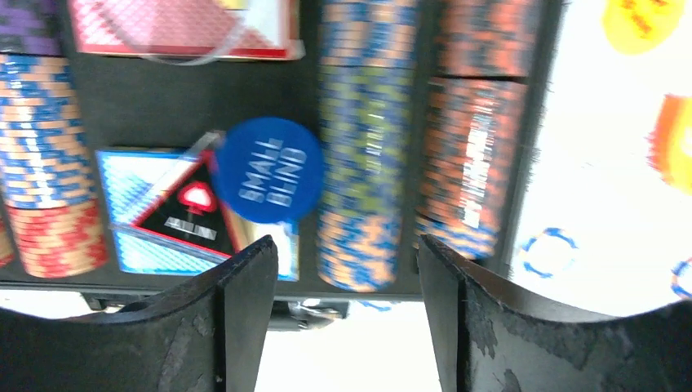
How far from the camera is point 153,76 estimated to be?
0.16 metres

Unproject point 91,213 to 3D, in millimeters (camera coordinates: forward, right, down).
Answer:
(176, -130, 7)

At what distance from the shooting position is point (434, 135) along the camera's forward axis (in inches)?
6.52

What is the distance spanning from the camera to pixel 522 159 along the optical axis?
166 millimetres

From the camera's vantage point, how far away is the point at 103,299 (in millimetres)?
203

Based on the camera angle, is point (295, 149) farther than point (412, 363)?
No

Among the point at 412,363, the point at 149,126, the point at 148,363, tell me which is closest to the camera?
the point at 148,363

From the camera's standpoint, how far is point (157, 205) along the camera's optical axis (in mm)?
162

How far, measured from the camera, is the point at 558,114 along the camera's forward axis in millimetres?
218

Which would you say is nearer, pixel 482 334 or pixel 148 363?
pixel 148 363

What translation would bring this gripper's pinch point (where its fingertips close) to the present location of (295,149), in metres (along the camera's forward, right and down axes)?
(0.006, -0.023, -0.040)

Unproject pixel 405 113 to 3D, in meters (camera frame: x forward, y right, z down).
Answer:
(0.156, 0.025, -0.038)

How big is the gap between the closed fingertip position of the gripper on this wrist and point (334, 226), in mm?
22

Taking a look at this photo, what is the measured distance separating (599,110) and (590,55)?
34mm

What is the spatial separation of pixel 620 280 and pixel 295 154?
258mm

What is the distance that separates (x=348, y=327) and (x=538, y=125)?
190 mm

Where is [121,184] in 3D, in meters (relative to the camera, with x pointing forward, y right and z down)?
(0.164, -0.107, -0.007)

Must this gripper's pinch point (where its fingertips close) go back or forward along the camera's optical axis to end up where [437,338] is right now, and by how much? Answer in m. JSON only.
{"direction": "back", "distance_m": 0.031}

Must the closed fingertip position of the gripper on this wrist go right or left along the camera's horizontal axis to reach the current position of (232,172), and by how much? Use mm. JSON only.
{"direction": "left", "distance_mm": 50}

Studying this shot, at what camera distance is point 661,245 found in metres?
0.25

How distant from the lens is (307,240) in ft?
0.59

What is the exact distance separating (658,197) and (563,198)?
65mm

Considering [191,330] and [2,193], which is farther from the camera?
[2,193]

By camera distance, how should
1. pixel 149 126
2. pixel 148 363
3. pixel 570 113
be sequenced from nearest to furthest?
pixel 148 363, pixel 149 126, pixel 570 113

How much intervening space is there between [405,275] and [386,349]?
0.12m

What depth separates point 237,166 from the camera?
0.15m

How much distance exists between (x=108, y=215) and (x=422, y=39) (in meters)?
0.18
